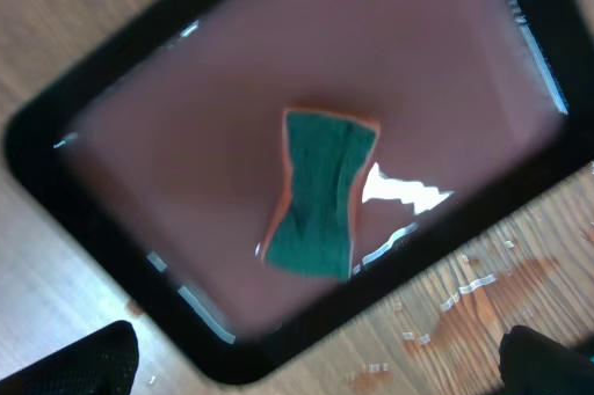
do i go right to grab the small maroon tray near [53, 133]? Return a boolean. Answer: false
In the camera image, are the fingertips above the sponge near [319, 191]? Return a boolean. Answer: false
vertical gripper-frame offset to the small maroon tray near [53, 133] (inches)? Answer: 0.8 inches up
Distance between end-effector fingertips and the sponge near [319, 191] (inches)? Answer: 5.4 inches
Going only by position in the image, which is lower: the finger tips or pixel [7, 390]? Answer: pixel [7, 390]
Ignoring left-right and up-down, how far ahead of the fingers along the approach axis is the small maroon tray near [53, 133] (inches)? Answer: 4.9 inches
